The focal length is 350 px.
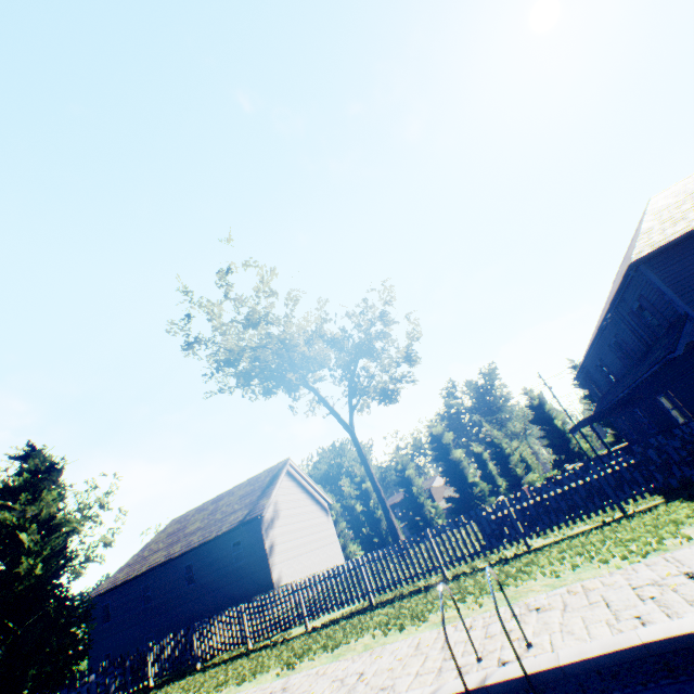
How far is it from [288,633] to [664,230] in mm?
21248

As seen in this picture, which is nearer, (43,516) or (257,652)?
(257,652)

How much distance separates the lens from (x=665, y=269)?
13.1 metres

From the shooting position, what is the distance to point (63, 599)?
15984 millimetres

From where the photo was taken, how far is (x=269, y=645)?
460 inches

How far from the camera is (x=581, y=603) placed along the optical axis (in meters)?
4.90

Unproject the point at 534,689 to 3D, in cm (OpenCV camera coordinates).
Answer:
(192, 352, 357)

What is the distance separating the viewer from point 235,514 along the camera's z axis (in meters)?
27.9

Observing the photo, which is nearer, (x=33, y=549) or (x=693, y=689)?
(x=693, y=689)

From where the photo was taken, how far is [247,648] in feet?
41.6

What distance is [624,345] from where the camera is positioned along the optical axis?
18531mm

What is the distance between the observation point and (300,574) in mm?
26312

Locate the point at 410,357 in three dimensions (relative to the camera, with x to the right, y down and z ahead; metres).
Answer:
(4.77, 0.78, 26.11)

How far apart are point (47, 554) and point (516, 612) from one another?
68.3 feet

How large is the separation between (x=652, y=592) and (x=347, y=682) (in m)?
4.68

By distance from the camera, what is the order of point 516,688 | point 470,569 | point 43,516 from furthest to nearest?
point 43,516 > point 470,569 > point 516,688

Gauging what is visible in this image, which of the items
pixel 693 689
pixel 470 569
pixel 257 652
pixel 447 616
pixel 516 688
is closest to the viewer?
pixel 693 689

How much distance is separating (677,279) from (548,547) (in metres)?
11.1

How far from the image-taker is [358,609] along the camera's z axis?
36.8 feet

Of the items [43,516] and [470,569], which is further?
[43,516]

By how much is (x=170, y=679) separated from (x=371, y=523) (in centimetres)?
2976

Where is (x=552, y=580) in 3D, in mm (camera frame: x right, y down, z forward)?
(3870, 4401, 6535)

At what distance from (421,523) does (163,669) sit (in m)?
28.3
